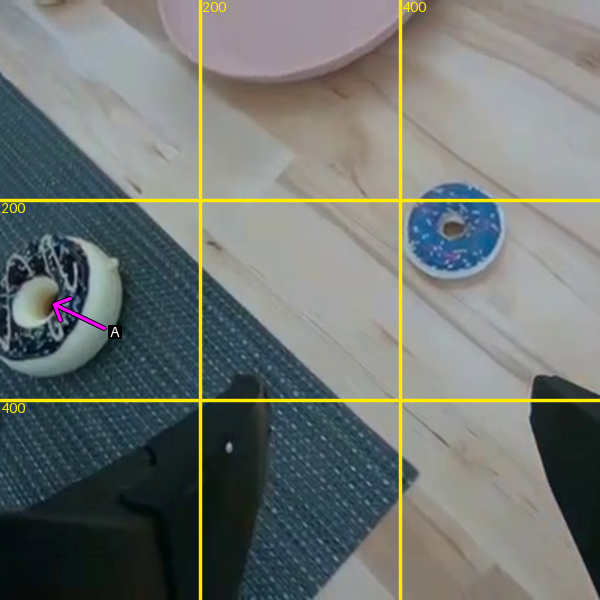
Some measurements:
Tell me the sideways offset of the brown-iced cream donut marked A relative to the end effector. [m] The lateral offset of the brown-iced cream donut marked A from the gripper fingertips is 0.179 m to the left.
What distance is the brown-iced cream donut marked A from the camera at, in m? The distance between the camera and the brown-iced cream donut marked A comes out to 0.304 m.
